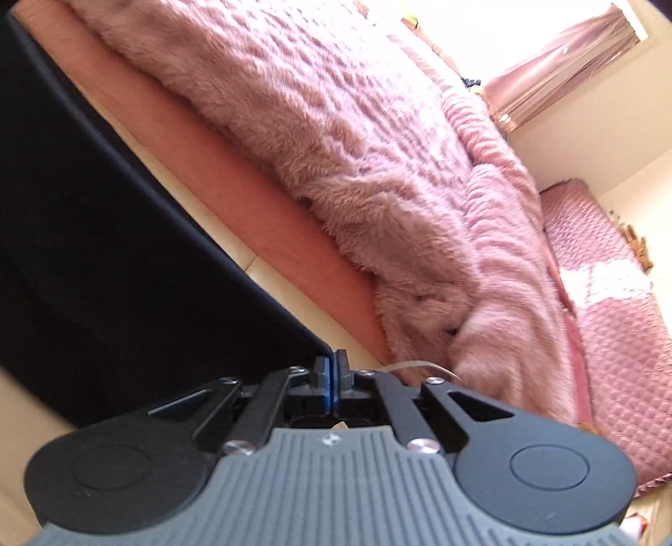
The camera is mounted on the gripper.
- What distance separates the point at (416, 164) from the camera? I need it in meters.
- It's 0.553 m away.
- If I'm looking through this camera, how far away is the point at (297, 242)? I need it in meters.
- Around 0.348 m.
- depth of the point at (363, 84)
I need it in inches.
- It's 24.0 in away.
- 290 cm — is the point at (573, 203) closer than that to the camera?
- Yes.
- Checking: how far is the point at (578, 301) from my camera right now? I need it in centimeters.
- About 104.5 cm.
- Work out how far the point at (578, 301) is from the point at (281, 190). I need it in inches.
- Close to 51.9 in.
